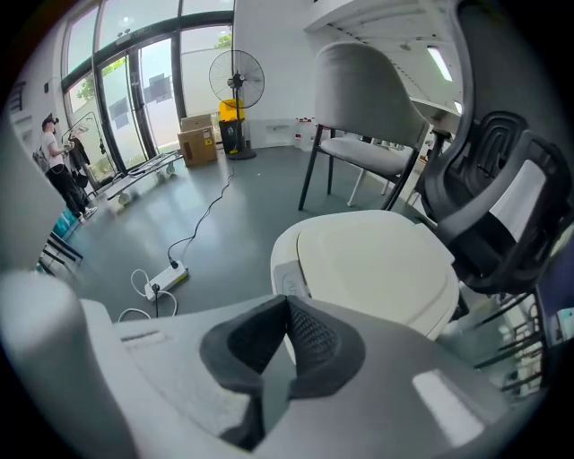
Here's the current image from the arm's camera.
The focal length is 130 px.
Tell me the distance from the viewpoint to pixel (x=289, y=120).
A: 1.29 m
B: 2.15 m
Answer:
B
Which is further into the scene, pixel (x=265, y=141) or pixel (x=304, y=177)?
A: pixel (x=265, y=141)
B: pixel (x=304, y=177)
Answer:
A
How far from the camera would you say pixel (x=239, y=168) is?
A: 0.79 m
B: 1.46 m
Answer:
B
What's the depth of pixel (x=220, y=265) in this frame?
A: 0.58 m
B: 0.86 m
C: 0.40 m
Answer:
A
